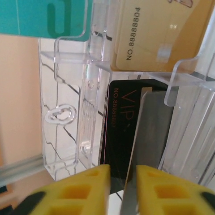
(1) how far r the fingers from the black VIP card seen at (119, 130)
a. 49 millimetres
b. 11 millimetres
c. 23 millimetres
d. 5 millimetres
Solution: c.
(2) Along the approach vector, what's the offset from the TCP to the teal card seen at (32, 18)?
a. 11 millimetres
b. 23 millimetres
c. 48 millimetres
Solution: c.
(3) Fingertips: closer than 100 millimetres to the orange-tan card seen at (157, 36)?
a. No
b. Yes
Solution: b.
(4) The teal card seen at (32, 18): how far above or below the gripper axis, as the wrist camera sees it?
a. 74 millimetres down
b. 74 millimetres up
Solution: b.
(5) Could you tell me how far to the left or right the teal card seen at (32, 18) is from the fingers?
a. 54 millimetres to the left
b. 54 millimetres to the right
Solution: a.
